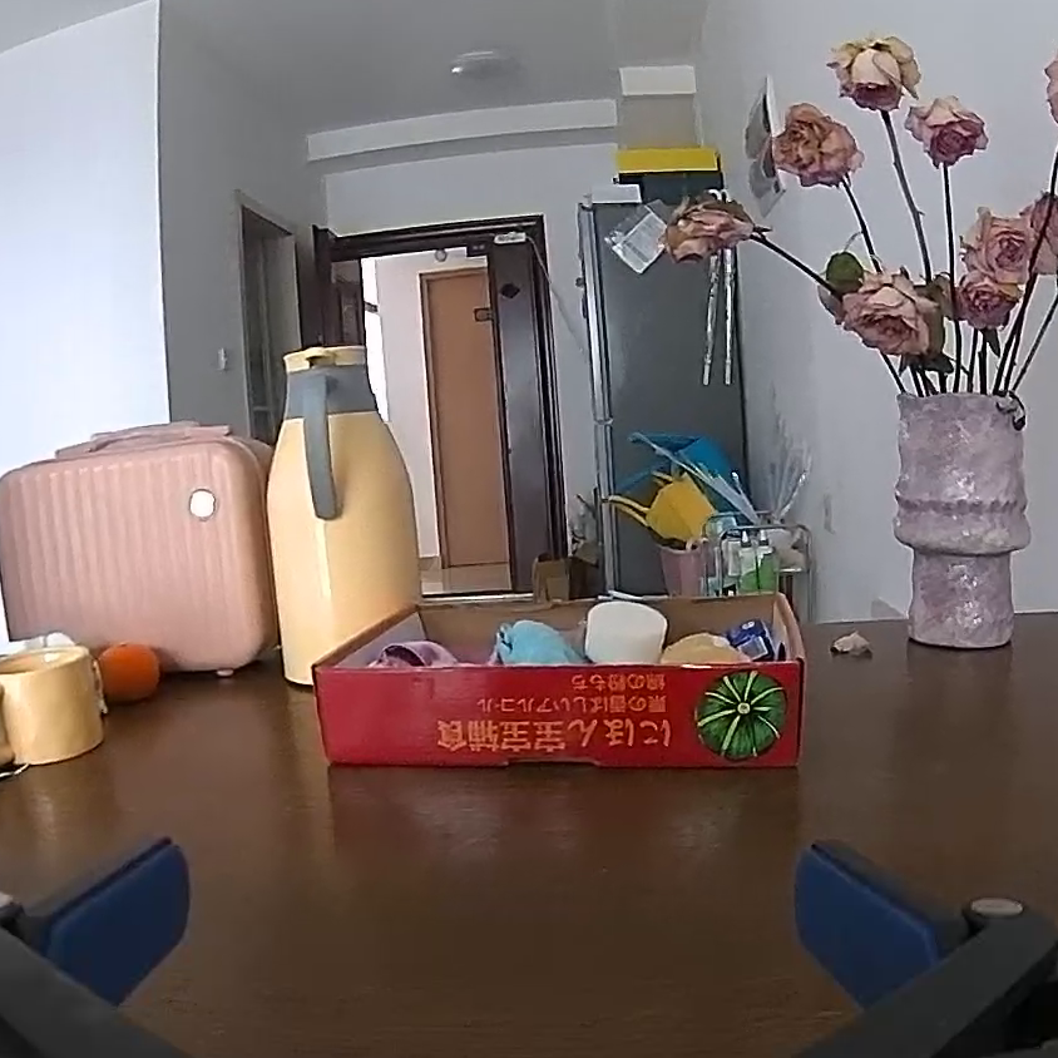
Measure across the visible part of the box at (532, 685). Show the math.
True size ~ 32.4 cm
Edge pixels: (316, 690), (802, 680)
Size in the image = sqrt((802 - 316)**2 + (690 - 680)**2) = 486 px
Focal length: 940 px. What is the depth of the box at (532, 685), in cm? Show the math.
Depth = focal length * true size / size in the image = 940 * 32.4 / 486 = 62.7 cm
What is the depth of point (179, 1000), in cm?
36.6
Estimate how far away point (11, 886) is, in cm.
47.5
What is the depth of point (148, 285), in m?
2.952
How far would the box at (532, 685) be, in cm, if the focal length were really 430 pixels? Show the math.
Depth = focal length * true size / size in the image = 430 * 32.4 / 486 = 28.7 cm
